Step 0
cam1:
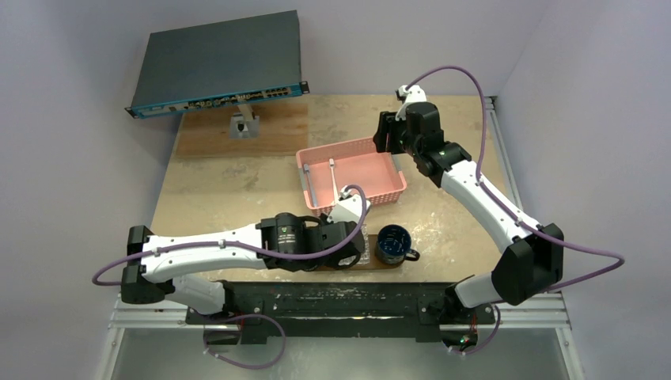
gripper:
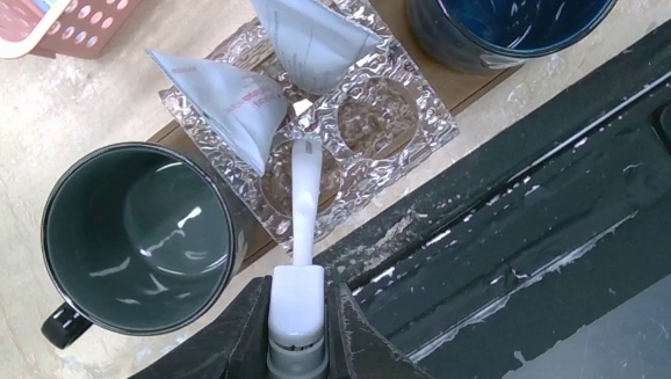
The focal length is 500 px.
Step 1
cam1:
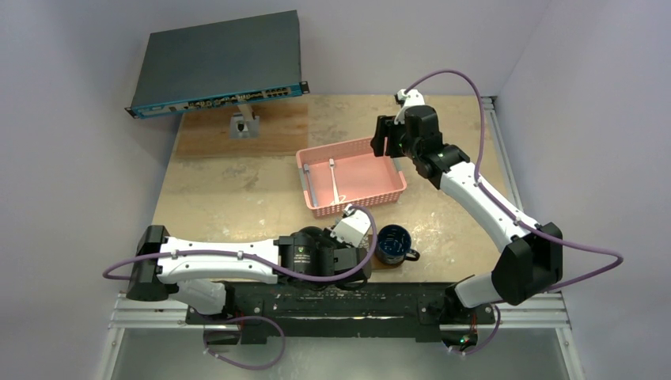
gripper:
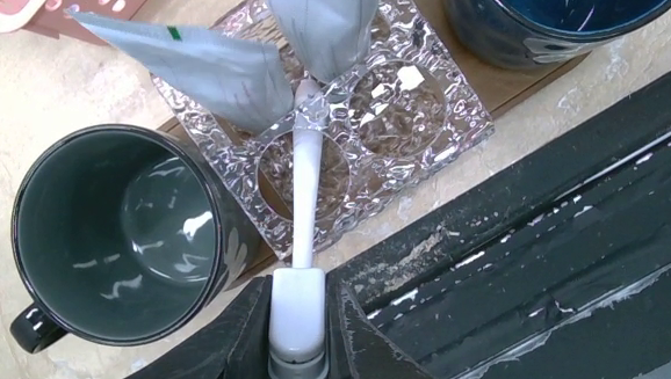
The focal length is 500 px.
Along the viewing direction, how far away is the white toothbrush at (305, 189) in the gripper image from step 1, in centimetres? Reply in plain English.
Roughly 15.3 cm.

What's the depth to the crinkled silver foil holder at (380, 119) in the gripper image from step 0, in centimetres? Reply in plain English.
I'd say 23.2 cm.

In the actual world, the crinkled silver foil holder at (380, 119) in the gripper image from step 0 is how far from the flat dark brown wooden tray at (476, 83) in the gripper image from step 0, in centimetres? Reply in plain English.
Roughly 10.8 cm.

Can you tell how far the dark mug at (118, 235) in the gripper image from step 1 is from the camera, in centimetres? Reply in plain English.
Roughly 27.1 cm.

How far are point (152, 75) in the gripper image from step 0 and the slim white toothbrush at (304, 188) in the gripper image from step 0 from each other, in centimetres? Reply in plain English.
They're about 21.7 cm apart.

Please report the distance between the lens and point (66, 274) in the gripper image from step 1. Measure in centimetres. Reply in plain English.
Approximately 21.9 cm.

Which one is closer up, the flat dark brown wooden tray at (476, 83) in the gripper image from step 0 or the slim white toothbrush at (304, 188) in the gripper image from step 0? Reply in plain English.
That's the slim white toothbrush.

